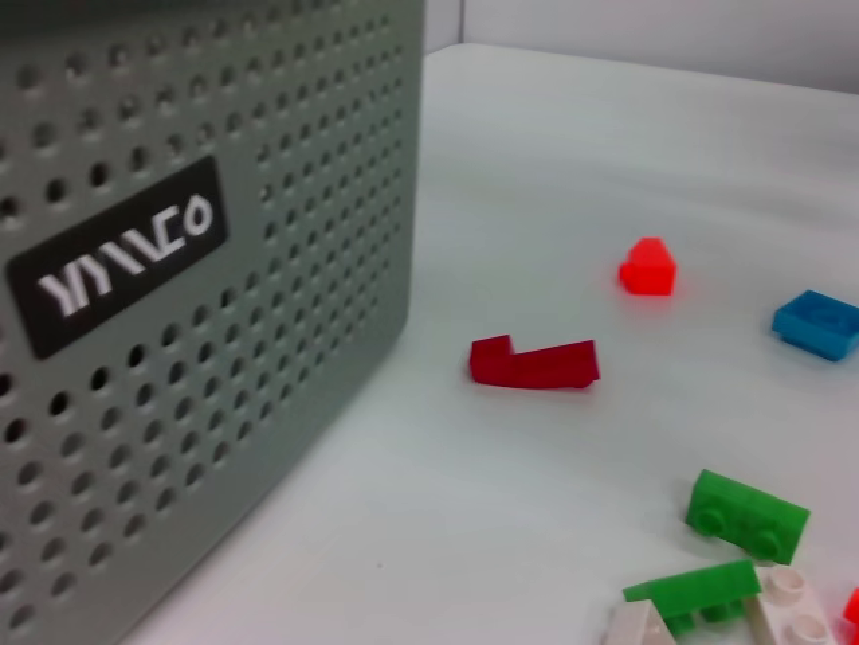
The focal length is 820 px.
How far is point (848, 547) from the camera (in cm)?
24.7
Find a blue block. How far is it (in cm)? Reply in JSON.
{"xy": [819, 323], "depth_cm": 34.0}
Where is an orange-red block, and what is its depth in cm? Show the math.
Pixel: (648, 272)
Opposite edges: (620, 266), (675, 266)
Size in pixels = 675 - 620 = 55 px
True size ~ 2.4 cm
Distance = focal length * true size / size in pixels = 820 * 2.4 / 55 = 35.8 cm
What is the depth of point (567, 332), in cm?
35.2
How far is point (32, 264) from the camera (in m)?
0.15
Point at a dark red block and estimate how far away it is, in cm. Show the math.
Pixel: (568, 366)
Opposite edges: (470, 359), (597, 367)
Size in pixels = sqrt((597 - 470)**2 + (367 - 359)**2) = 127 px
True size ~ 4.8 cm
Distance = focal length * true size / size in pixels = 820 * 4.8 / 127 = 31.0 cm
